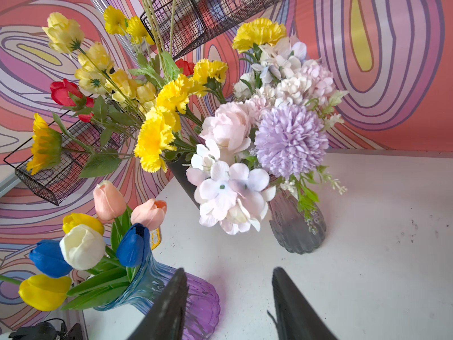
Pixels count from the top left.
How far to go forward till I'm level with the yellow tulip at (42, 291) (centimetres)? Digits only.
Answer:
6.7
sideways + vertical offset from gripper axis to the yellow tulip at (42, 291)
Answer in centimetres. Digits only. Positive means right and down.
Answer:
(-20.7, 11.8)
